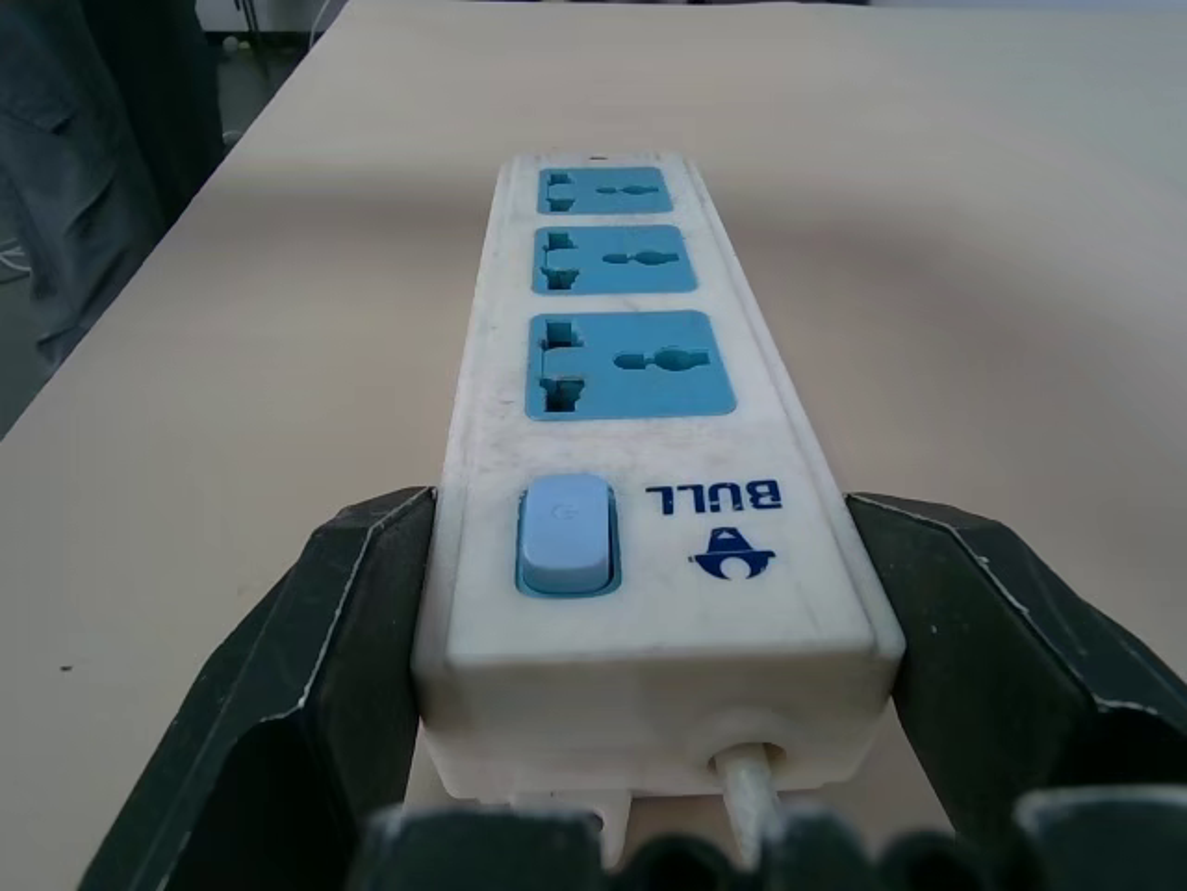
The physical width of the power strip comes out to 5.6 cm.
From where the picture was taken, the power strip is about 11.7 cm away.
